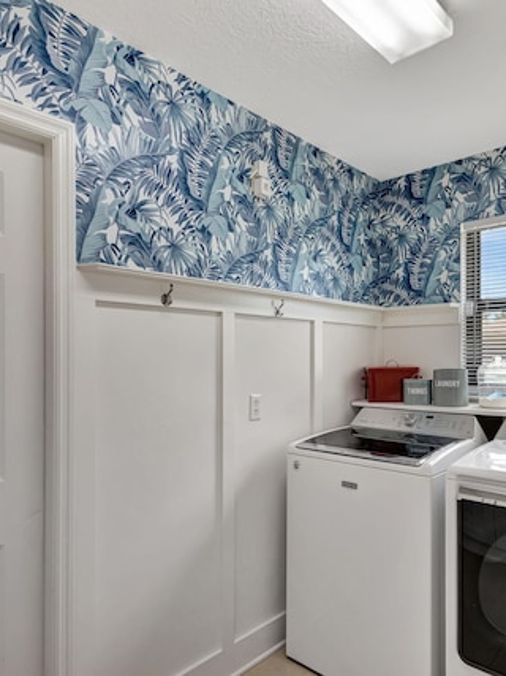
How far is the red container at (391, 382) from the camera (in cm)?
273.6
